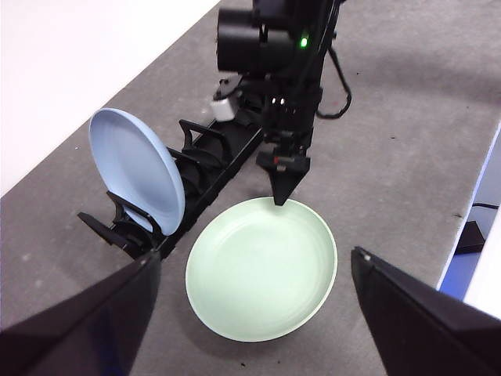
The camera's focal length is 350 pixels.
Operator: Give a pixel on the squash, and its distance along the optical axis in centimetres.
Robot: Not in view.
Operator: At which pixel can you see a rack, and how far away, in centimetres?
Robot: (212,153), 62 centimetres
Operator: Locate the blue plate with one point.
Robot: (134,168)
